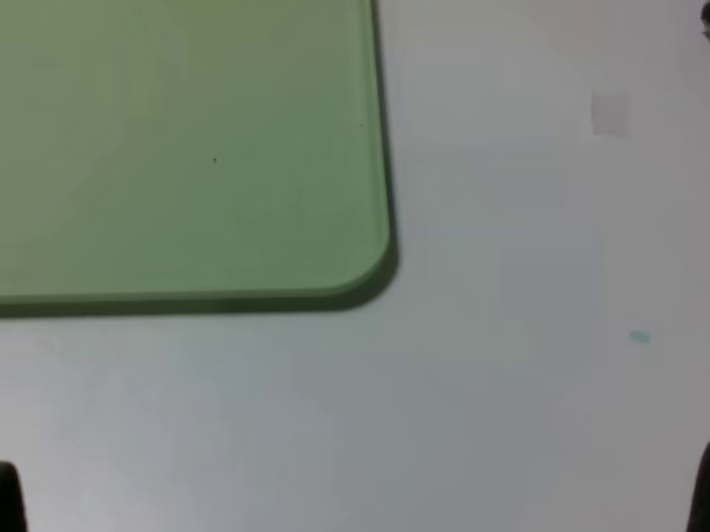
Q1. For this image, determine the depth of point <339, 215>.
A: 42 centimetres
B: 61 centimetres
A1. A

Q2. Report the point-to-point distance between point <332, 437> and point <339, 215>.
A: 20 centimetres
B: 11 centimetres
A2. B

Q3. Estimate the distance that separates point <303, 121> and point <42, 290>.
A: 32 centimetres
B: 16 centimetres
C: 8 centimetres
A3. B

Q4. How far is point <305, 267> to point <300, 228>?
A: 2 centimetres
B: 1 centimetre
A4. A

Q5. What's the distance from my viewpoint to point <332, 437>?
A: 59 centimetres
B: 22 centimetres
C: 37 centimetres
D: 14 centimetres
A5. C

Q6. What distance is point <303, 121> from the camera at?
A: 92 centimetres
B: 46 centimetres
C: 184 centimetres
D: 368 centimetres
A6. B

Q7. Give the depth of point <42, 290> relative to the camera.
A: 39 centimetres
B: 78 centimetres
A7. A

